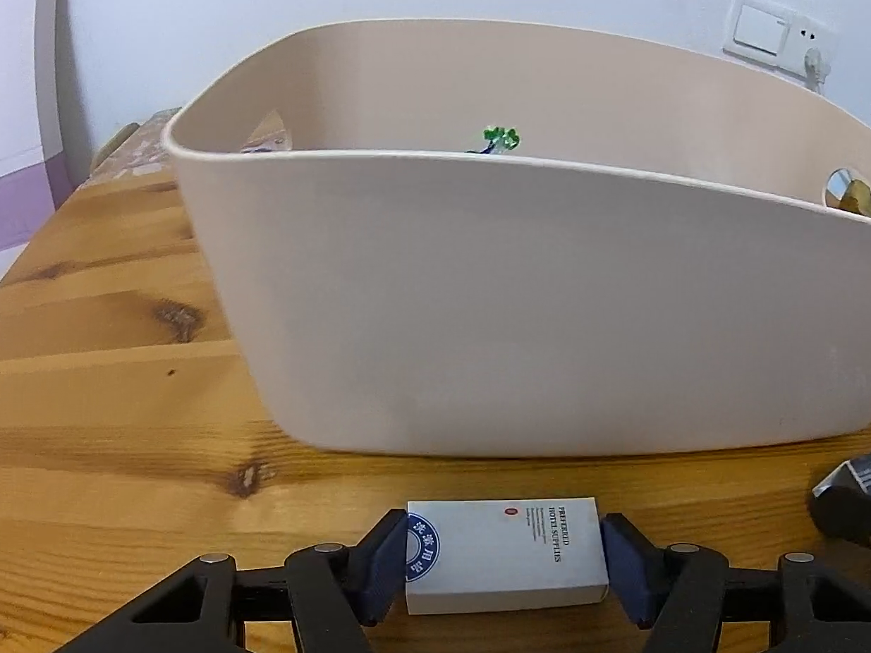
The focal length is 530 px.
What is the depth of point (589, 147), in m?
0.28
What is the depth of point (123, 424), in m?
0.18
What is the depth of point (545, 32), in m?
0.23
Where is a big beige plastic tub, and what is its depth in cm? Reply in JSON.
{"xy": [545, 303], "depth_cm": 12.0}
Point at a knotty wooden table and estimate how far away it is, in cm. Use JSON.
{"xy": [87, 374], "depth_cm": 19.5}
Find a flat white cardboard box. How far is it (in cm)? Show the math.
Pixel: (507, 555)
Opposite edges: (505, 500), (507, 611)
Apparent size = √((507 - 505)² + (611 - 500)²) = 111 px
Actual size ≈ 3.2 cm
Distance from the camera = focal length · actual size / apparent size = 530 · 3.2 / 111 = 15.3 cm
